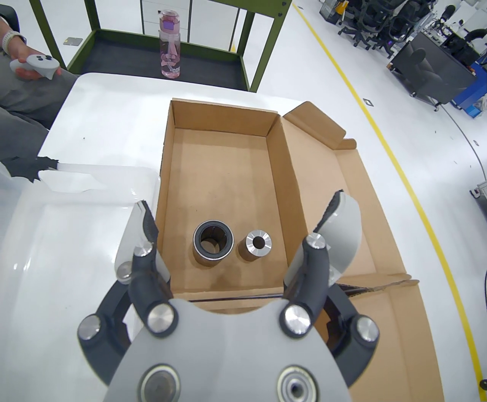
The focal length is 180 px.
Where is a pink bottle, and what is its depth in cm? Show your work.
Location: (169, 37)
Endpoints: (160, 44), (180, 44)
Size in pixels = 180 - 160 = 20 px
Real size ≈ 7.2 cm
Distance from the camera = focal length · real size / size in pixels = 180 · 7.2 / 20 = 64.8 cm
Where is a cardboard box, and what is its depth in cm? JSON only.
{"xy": [249, 169], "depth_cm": 37.5}
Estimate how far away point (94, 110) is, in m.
0.366
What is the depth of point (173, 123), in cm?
35.8
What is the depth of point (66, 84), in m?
0.470
